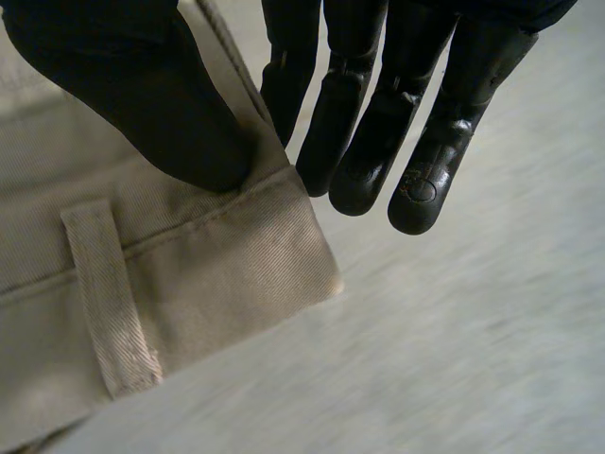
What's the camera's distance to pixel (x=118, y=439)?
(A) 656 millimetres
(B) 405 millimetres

B

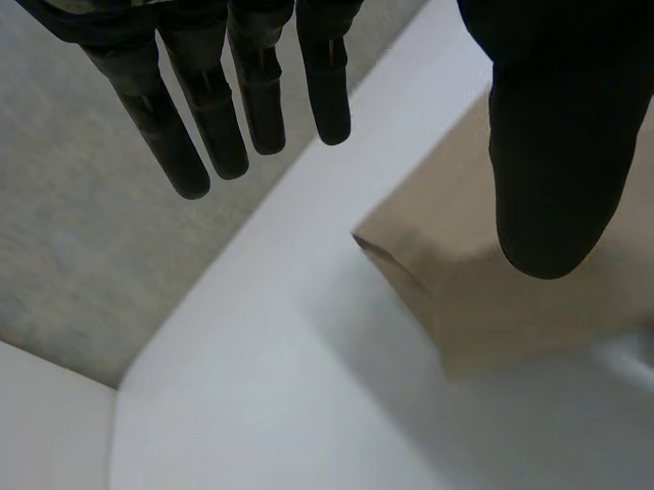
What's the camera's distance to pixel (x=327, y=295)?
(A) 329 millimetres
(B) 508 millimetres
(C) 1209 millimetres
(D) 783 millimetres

A

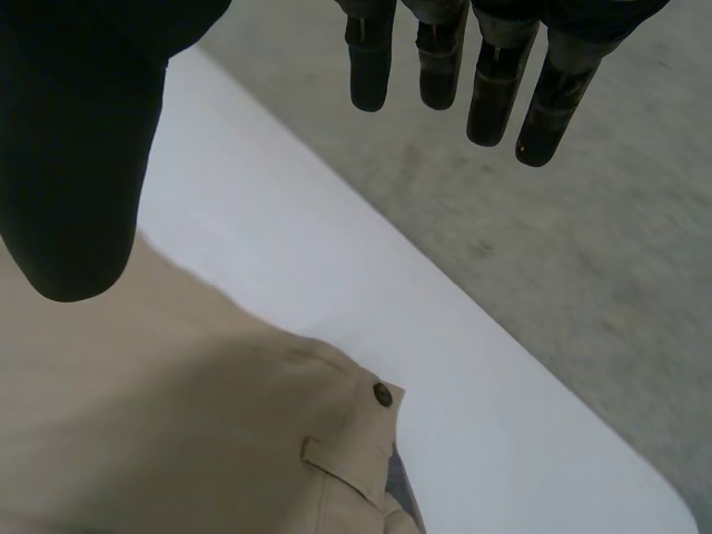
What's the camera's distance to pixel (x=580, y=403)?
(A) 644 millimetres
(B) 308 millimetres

A

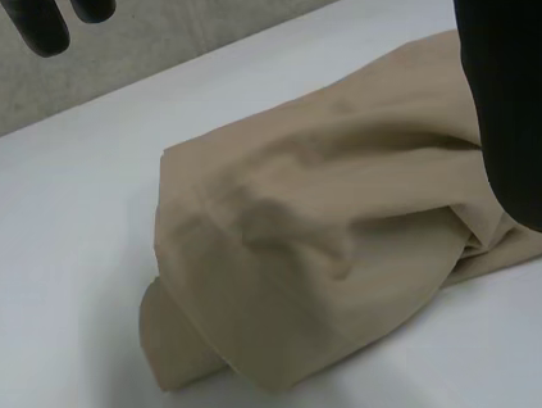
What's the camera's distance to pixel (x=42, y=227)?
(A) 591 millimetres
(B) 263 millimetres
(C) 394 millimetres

C

